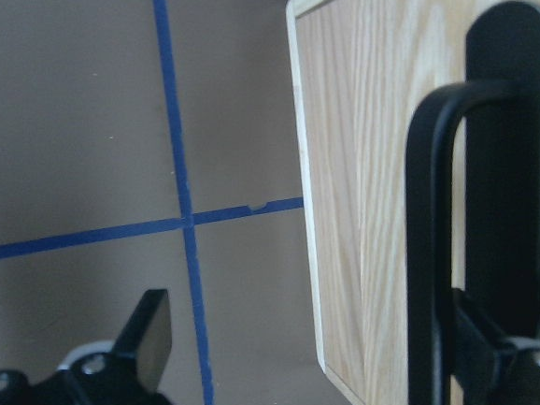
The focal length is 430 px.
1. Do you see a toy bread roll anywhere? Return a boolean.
False
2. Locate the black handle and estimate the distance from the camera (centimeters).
(x=428, y=269), 13 centimeters
